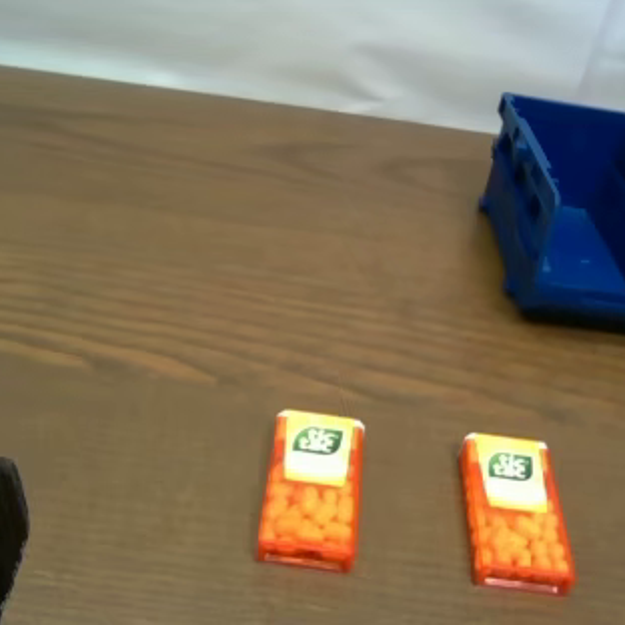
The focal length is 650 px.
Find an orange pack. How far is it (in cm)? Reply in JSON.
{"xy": [523, 561], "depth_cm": 24.4}
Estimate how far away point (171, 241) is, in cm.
39.6
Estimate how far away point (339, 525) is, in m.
0.25
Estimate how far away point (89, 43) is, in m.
0.55
